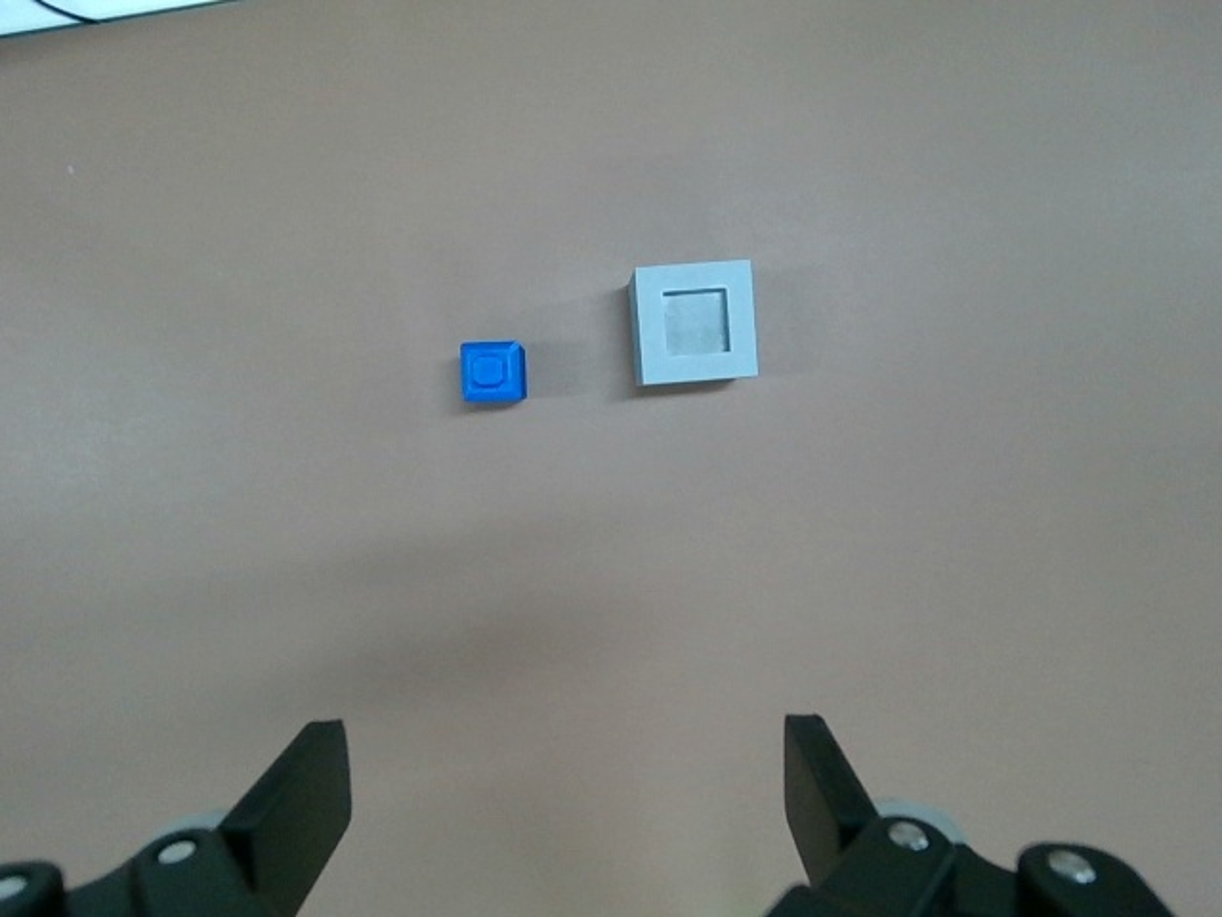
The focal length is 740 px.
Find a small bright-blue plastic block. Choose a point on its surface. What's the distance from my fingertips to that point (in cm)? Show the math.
Where the fingertips would meet: pixel (573, 712), depth ≈ 15.5 cm
Small bright-blue plastic block: pixel (493, 363), depth ≈ 57.0 cm
Ahead = object depth - fingertip depth = 57.0 - 15.5 = 41.5 cm
Right of the fingertips ≈ -8.8 cm
Down from the fingertips ≈ -12.7 cm
Distance = sqrt(ahead^2 + right^2 + down^2) = sqrt(41.5^2 + (-8.8)^2 + (-12.7)^2) = 44.3 cm
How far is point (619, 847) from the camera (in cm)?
68.4
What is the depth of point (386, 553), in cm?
65.2
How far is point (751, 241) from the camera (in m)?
0.647
